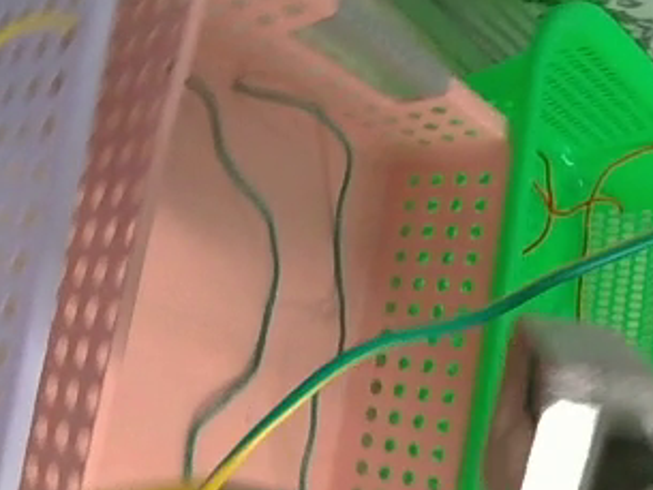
<question>Give me the range from the camera to pixel 375,161.</question>
<answer>about 48.4 cm</answer>
<question>Give me the range from the camera to the pink basket at 420,206.</question>
<answer>about 47.4 cm</answer>
<question>Give me the range from the camera to pixel 345,180.</question>
<answer>about 46.5 cm</answer>
<question>Give me the range from the camera to pixel 48,298.</question>
<answer>about 26.3 cm</answer>
